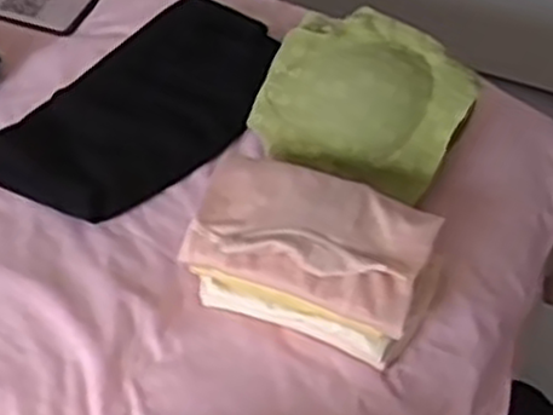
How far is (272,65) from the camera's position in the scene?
821mm

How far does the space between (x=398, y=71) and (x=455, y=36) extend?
791mm

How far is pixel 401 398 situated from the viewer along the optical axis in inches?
26.38

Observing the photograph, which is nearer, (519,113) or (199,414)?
(199,414)

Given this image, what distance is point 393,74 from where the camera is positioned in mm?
778

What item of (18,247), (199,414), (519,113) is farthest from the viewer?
(519,113)

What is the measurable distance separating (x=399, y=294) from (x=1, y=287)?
1.076 feet

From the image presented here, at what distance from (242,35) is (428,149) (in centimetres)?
23.5

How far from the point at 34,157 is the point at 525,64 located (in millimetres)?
1008

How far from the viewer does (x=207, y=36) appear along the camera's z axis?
0.874 m

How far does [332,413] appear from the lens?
655mm

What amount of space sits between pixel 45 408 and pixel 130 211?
19.8 cm

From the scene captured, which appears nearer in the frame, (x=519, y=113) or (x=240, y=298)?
(x=240, y=298)

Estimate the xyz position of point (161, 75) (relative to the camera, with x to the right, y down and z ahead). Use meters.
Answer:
(-0.113, -0.130, 0.851)

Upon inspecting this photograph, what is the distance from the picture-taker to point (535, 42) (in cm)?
148.5

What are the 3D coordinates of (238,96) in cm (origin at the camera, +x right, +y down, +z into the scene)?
(-3.7, -11.0, 85.5)

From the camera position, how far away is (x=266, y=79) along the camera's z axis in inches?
32.25

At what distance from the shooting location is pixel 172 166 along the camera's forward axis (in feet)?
2.711

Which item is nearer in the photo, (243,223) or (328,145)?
(243,223)

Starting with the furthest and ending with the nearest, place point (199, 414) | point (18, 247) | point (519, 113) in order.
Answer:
point (519, 113) → point (18, 247) → point (199, 414)

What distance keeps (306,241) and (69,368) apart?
0.210 meters

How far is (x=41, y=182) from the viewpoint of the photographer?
0.782m

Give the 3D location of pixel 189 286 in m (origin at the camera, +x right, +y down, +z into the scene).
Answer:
(-0.074, 0.066, 0.745)
